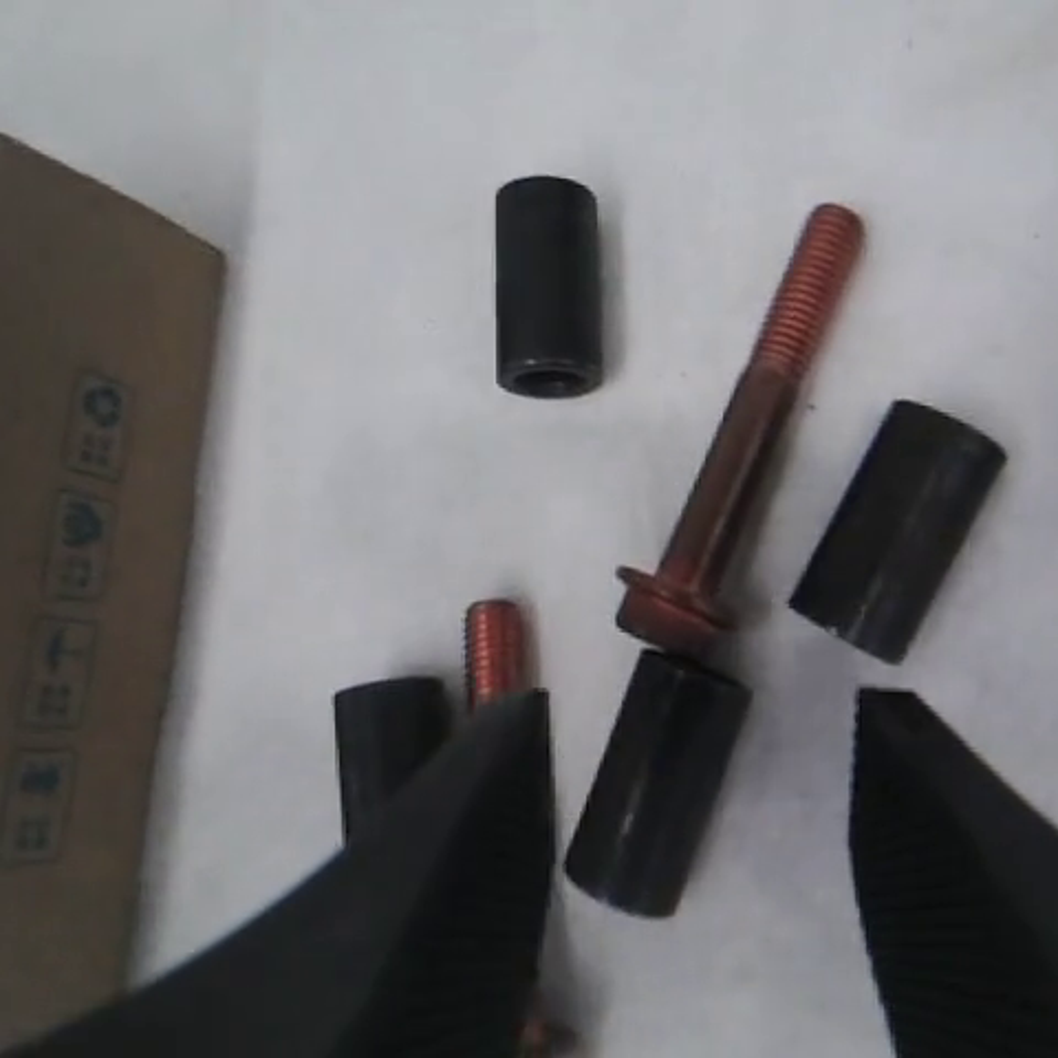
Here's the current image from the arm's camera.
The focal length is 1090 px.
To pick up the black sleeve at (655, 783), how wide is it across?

Approximately 1.7 cm.

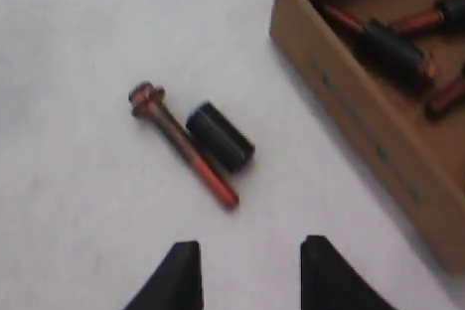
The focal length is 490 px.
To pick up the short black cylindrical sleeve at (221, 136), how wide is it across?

Approximately 1.7 cm.

